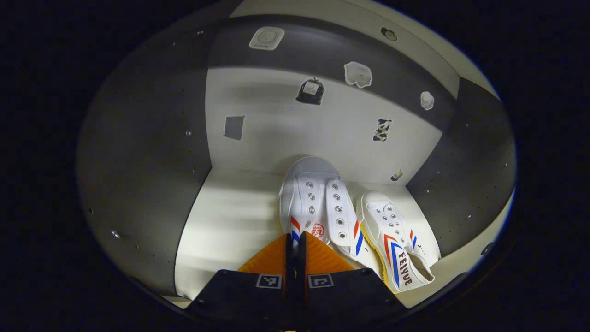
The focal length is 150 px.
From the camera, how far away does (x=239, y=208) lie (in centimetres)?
20.6

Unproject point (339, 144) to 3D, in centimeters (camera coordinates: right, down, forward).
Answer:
(7.7, -4.3, 24.2)

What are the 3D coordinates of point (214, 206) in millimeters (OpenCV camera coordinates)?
(-123, 69, 196)

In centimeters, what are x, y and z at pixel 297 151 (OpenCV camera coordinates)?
(0.5, -3.0, 24.7)

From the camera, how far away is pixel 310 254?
9.5 cm

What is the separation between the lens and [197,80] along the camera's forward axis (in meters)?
0.124

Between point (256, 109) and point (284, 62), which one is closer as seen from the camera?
point (284, 62)

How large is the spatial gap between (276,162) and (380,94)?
0.732ft

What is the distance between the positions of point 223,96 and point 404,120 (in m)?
0.311

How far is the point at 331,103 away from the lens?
190 mm

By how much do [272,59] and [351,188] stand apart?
0.296m

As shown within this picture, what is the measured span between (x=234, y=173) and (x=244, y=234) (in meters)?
0.132

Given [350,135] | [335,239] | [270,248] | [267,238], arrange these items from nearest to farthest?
[270,248], [335,239], [267,238], [350,135]

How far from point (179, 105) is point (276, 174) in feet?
0.703

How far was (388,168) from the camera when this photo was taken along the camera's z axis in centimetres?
29.2

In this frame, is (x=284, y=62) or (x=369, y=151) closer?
(x=284, y=62)

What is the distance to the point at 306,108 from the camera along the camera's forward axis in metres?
0.195

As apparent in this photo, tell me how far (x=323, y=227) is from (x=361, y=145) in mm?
176

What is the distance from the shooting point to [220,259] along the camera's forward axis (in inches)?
5.24

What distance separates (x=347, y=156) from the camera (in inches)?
10.24

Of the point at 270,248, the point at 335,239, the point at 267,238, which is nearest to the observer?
the point at 270,248

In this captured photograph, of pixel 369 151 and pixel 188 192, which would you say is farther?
pixel 369 151

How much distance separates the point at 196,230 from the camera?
15.3 cm
